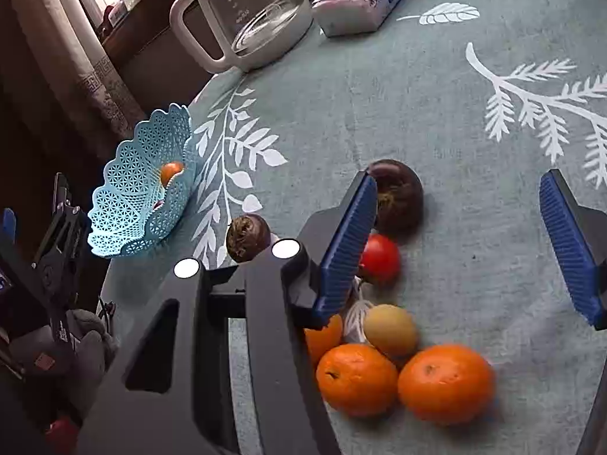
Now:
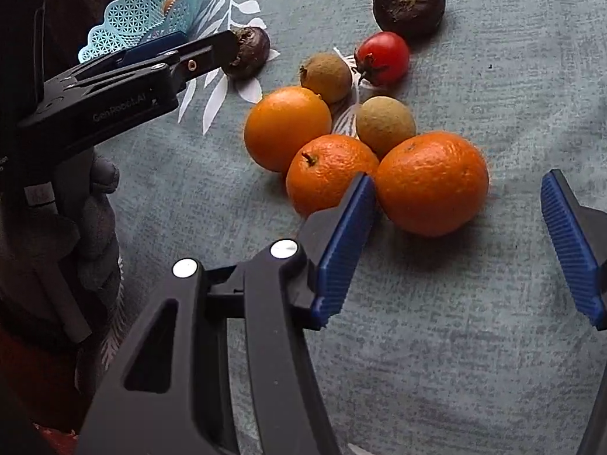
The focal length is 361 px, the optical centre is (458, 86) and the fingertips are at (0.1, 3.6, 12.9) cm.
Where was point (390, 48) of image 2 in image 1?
[382, 252]
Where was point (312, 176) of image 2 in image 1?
[339, 388]
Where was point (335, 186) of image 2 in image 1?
[360, 394]
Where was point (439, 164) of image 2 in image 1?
[452, 380]
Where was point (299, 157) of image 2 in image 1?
[324, 373]
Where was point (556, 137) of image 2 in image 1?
[540, 323]
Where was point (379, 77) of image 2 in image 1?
[377, 280]
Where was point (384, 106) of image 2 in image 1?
[389, 318]
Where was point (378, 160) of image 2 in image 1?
[395, 370]
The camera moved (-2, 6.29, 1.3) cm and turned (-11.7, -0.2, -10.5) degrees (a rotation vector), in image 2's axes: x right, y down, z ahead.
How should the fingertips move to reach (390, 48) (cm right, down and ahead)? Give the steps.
In image 1: (382, 252)
Lens distortion: too large to triangulate
Depth by eye: about 17.4 cm
Right of the camera = (x - centre x) * depth / focal length = (390 - 458) * 17.4 / 361 = -3.3 cm
Down from the camera = (y - centre y) * depth / focal length = (48 - 86) * 17.4 / 361 = -1.8 cm
Offset = (right, down, depth) - fingertips = (-3.3, -1.8, 17.4) - (0.1, 3.6, 12.9) = (-3.4, -5.4, 4.5) cm
Between the fingers? no
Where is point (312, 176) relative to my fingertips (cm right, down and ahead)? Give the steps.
In image 1: (339, 388)
Lens distortion: too large to triangulate
Depth by eye: about 12.1 cm
Right of the camera: about -5.3 cm
Down from the camera: about 3.3 cm
Offset = (right, down, depth) - fingertips = (-5.3, 3.3, 12.1) - (0.1, 3.6, 12.9) = (-5.4, -0.3, -0.8) cm
Between the fingers? no
